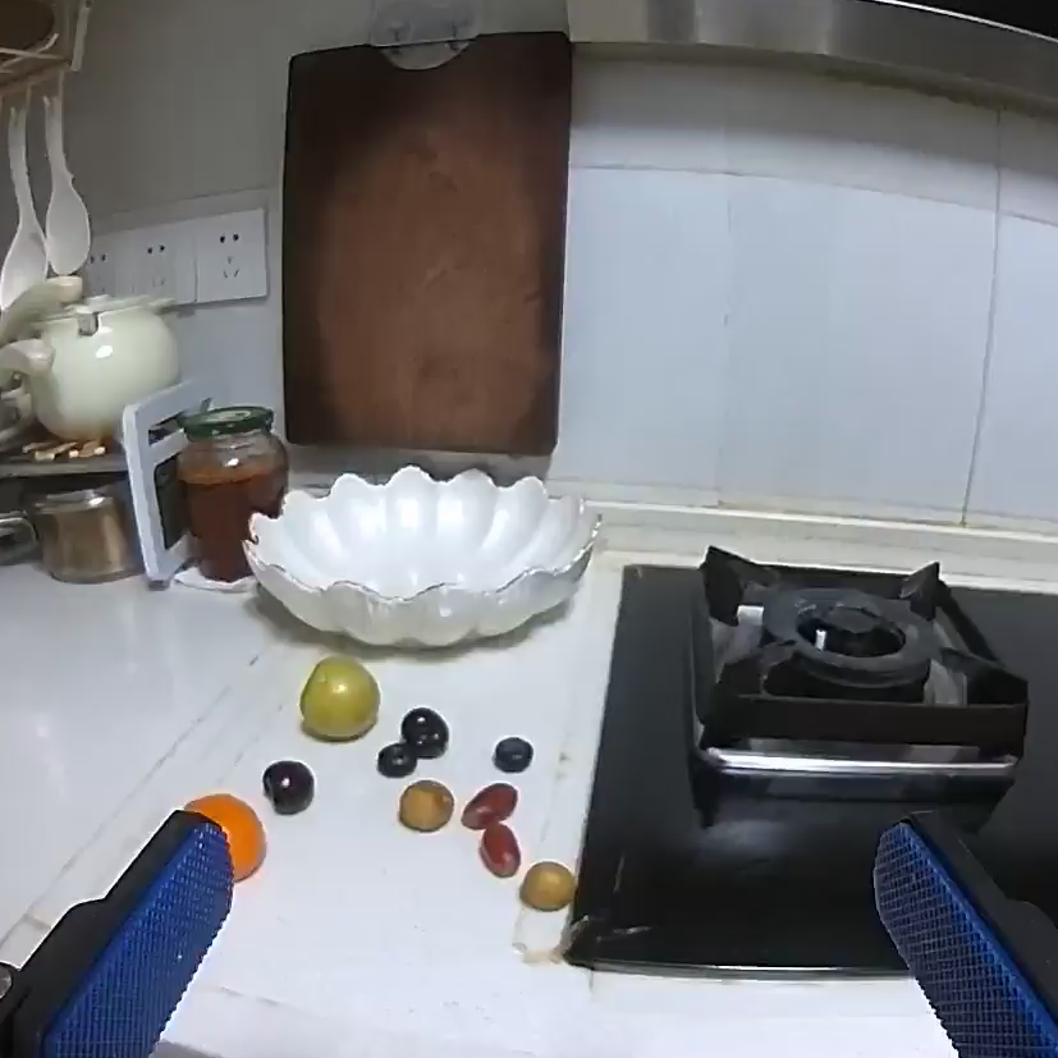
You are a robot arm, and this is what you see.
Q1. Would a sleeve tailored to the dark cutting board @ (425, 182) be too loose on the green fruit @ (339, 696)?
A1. Yes.

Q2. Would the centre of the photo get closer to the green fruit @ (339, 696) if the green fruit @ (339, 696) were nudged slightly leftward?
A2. No.

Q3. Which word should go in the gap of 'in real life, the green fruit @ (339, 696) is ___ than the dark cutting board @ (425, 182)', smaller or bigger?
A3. Smaller.

